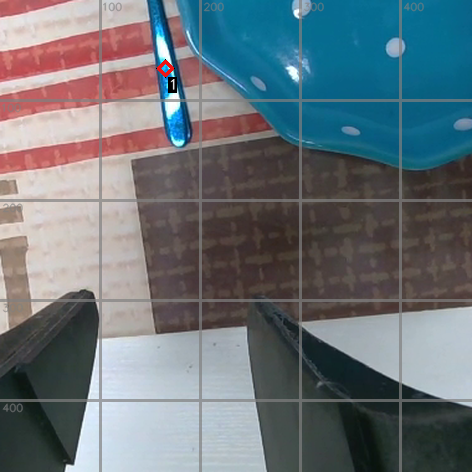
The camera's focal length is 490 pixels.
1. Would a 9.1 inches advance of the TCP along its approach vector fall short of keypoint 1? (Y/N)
N
